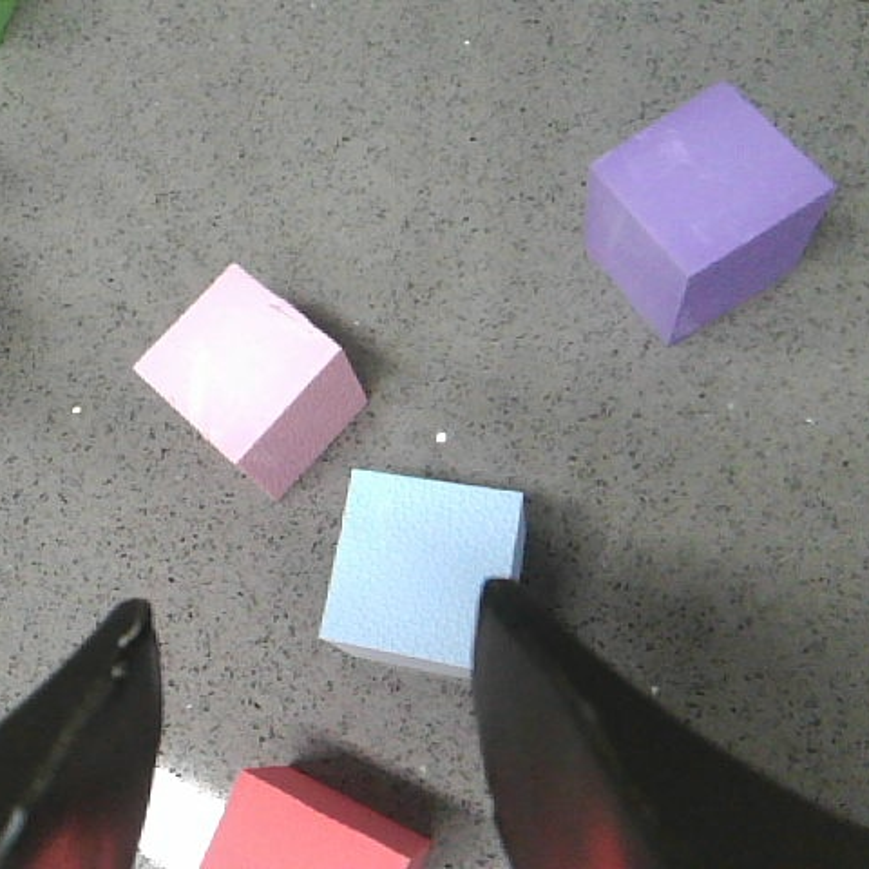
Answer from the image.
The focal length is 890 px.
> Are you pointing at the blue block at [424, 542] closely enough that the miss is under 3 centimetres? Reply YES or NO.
NO.
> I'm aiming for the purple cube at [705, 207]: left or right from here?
Right.
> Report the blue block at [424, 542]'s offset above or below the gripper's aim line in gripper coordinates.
Down 0.073 metres.
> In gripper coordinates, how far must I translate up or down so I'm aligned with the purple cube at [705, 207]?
Up 0.028 metres.
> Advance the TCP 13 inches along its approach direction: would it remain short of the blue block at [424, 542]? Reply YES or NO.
NO.
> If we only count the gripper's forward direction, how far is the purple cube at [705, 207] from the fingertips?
0.228 metres.
